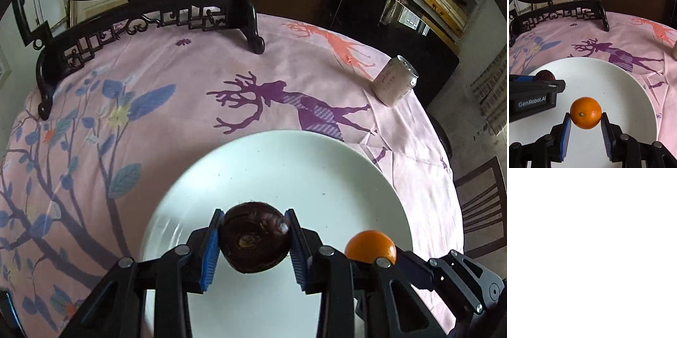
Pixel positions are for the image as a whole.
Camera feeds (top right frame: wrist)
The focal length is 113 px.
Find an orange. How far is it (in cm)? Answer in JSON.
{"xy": [586, 113], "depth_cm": 10.0}
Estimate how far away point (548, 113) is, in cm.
18.6
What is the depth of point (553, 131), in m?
0.082
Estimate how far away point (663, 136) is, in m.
0.146
